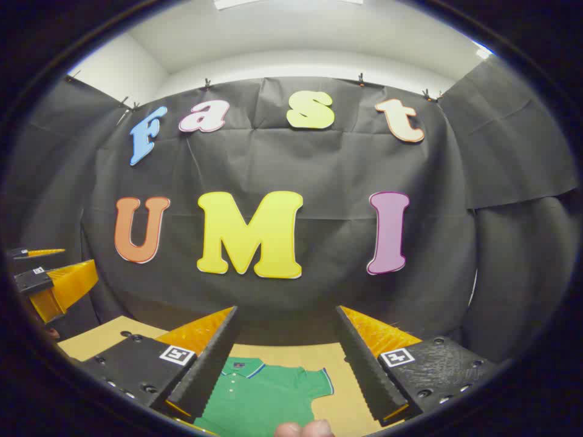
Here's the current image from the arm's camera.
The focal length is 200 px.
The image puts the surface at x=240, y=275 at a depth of 0.595m.
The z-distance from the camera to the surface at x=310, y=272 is 0.602m.
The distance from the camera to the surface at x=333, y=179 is 0.698m.
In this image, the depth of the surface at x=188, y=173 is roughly 0.663m.
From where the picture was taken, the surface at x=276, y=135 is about 0.727m away.
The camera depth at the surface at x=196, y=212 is 0.631m.
